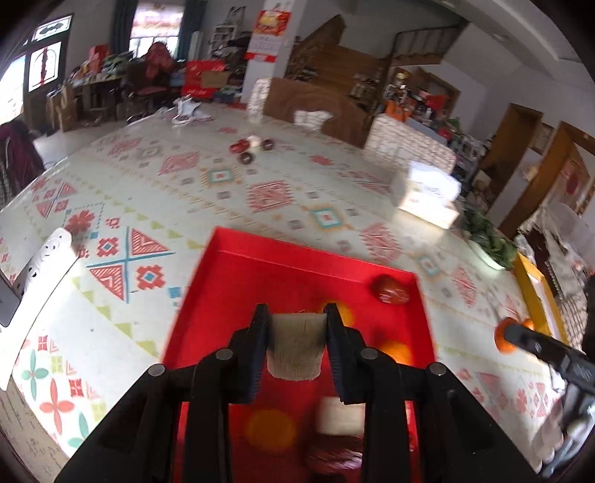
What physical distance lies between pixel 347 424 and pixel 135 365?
174 millimetres

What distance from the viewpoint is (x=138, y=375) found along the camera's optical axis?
134 millimetres

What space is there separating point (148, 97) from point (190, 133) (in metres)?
2.98

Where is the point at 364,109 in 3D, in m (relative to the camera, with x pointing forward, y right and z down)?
(2.720, 0.963, -2.018)

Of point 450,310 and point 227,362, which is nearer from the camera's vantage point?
point 227,362

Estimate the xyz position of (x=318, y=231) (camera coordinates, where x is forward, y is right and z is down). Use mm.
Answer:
(313, 29, -26)

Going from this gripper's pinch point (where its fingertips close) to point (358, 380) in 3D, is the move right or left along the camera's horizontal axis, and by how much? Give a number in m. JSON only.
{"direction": "right", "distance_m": 0.022}

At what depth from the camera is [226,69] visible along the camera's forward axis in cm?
194.6

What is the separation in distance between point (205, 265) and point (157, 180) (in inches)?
8.35

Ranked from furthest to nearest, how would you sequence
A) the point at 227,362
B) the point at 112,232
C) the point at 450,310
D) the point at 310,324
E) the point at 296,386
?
the point at 450,310 > the point at 112,232 > the point at 296,386 > the point at 310,324 > the point at 227,362

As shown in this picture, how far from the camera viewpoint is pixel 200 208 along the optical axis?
0.28 m

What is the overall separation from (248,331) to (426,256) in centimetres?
35.3

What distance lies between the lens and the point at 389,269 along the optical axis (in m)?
0.25

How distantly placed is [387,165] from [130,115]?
131.08 inches

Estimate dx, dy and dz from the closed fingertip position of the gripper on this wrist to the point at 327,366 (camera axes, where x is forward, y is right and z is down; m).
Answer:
(0.054, 0.028, 0.069)

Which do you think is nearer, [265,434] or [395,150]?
[265,434]

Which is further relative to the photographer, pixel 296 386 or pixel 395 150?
pixel 395 150

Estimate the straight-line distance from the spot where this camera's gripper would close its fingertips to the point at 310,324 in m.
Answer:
0.03

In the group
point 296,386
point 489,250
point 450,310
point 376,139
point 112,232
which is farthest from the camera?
point 376,139

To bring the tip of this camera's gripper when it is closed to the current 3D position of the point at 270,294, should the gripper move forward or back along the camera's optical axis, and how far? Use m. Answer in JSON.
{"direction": "forward", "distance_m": 0.092}

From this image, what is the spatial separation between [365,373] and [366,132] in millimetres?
949

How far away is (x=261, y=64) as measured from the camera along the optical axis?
185.2cm

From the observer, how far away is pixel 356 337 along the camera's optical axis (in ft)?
0.30

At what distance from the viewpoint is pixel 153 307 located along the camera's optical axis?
180mm

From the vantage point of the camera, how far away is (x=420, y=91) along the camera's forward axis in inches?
88.44

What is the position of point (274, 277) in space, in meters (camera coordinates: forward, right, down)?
(0.237, -0.023, 0.028)

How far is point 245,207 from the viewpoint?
0.31 m
